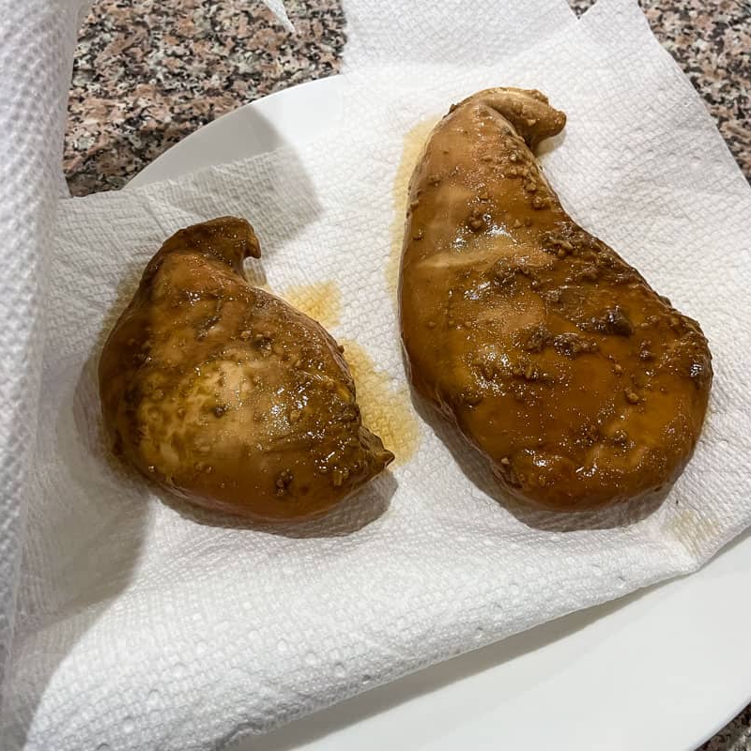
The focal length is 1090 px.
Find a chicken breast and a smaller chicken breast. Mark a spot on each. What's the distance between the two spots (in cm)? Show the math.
Chicken breast: at (541, 321), depth ≈ 36.7 cm
Smaller chicken breast: at (232, 388), depth ≈ 34.9 cm
Difference across the image ≈ 10.3 cm
Depth difference = 36.7 - 34.9 = 1.8 cm
Distance = √(difference across the image² + depth difference²) = √(10.3² + 1.8²) = 10.5 cm
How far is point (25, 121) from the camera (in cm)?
27.6
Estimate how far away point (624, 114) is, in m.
0.42
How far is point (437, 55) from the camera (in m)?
0.44
